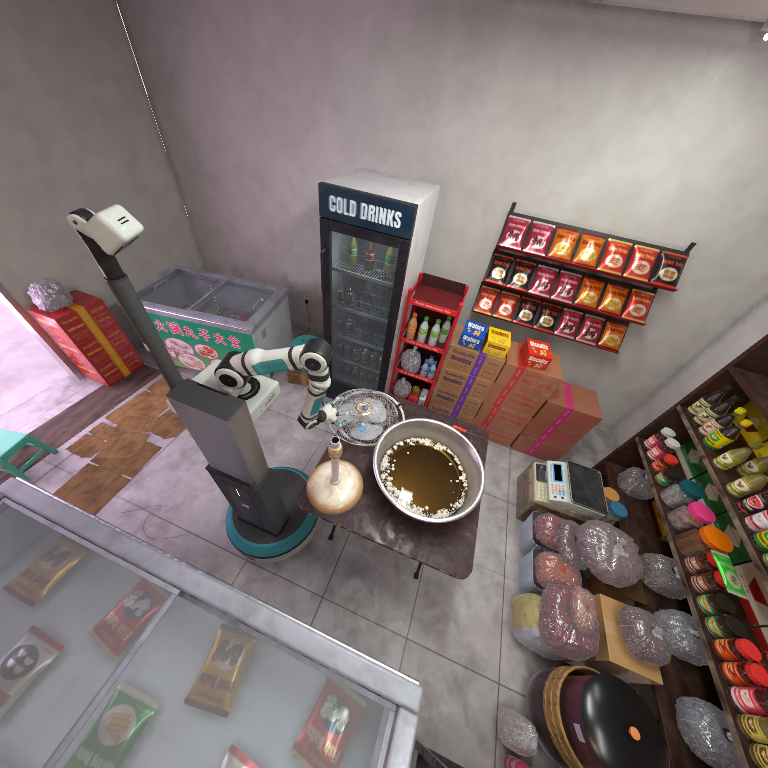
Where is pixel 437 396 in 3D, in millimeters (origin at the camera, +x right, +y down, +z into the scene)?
(497, 116, 2687)

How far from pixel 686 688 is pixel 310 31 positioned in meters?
4.420

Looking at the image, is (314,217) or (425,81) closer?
(425,81)

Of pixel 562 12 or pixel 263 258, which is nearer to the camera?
pixel 562 12

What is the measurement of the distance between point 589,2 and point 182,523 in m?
3.873

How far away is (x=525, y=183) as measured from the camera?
80.37 inches

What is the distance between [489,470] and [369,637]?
60.80 inches

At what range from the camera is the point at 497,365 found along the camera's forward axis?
88.29 inches

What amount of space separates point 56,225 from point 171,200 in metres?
1.054

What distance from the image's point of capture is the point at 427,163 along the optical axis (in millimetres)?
2159

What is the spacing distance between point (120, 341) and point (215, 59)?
7.944 ft

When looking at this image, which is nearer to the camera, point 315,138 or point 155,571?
point 155,571

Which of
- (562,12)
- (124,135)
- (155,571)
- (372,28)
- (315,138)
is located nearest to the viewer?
(155,571)

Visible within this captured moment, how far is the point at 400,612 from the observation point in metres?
1.823

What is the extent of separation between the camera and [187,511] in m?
2.076

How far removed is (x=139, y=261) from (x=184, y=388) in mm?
2819

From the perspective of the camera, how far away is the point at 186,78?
7.664 ft

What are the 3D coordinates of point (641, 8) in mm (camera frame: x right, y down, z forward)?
(1292, -1884, 1450)

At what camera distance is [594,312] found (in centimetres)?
225.7

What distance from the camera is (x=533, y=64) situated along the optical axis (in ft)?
5.522

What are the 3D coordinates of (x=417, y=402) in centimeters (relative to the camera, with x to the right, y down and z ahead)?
(31.8, 17.6, 274.3)

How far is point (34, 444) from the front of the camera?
2108mm

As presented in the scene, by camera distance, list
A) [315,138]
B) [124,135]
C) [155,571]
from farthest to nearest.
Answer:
[124,135], [315,138], [155,571]
